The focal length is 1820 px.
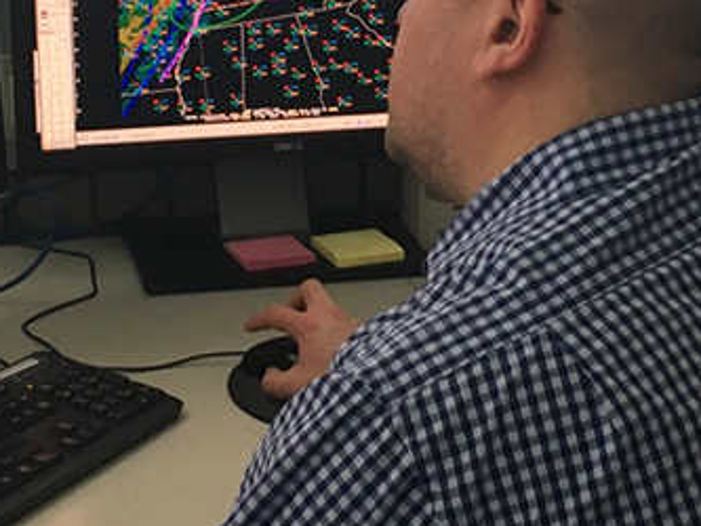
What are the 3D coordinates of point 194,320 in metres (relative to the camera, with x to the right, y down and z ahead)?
(-0.16, 0.06, 1.83)

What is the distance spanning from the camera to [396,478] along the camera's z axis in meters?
0.94

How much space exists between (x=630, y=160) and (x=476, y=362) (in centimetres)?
19

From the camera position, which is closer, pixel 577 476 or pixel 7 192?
pixel 577 476

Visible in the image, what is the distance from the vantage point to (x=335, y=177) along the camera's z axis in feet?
7.05

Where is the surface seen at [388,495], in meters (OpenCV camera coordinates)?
(0.02, 0.12, 0.94)

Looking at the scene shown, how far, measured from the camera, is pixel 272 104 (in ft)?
6.32

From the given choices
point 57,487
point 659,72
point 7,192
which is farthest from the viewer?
point 7,192

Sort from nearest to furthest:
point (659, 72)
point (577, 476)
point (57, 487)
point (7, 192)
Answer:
point (577, 476) < point (659, 72) < point (57, 487) < point (7, 192)

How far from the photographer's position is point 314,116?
6.37ft

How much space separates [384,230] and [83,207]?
35cm

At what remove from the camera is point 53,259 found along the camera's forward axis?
201 centimetres

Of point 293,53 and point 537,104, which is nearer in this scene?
point 537,104

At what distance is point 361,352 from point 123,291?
942 millimetres

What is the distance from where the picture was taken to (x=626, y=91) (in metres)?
1.12

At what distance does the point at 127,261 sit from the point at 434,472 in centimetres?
111

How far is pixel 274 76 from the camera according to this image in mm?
1917

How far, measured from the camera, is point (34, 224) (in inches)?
82.6

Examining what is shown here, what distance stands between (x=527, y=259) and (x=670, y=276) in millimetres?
80

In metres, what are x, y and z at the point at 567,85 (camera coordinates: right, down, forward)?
(0.13, -0.11, 1.13)

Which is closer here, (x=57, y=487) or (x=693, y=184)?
(x=693, y=184)

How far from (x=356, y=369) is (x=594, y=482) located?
14 centimetres

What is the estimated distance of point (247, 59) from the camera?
6.24 ft
